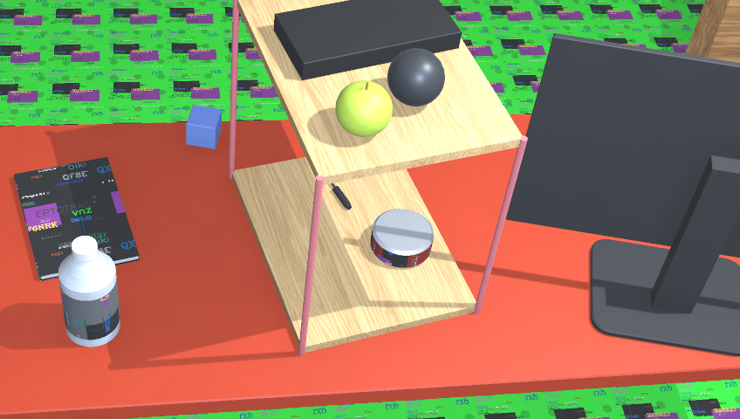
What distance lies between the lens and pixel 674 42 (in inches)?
134.75

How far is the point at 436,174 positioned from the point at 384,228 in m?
0.187

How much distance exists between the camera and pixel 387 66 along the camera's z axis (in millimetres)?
1451

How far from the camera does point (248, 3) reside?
150.6cm

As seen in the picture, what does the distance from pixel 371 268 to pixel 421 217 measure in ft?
0.333

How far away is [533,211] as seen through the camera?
1584 millimetres

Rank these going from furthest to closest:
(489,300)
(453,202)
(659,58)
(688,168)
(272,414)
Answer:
1. (272,414)
2. (453,202)
3. (489,300)
4. (688,168)
5. (659,58)

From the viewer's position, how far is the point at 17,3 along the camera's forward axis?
3239 millimetres

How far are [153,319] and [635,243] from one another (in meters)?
0.688

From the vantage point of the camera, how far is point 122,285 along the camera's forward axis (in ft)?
5.234

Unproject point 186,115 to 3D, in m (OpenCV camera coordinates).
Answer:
(-0.459, -0.234, 3.014)

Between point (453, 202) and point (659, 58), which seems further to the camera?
point (453, 202)

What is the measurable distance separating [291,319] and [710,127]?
0.577m

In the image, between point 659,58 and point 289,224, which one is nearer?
point 659,58

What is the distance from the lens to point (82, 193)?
1.685m

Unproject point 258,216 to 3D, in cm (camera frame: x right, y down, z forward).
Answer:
(-15.6, 0.9, 168.7)

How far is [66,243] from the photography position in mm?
1621
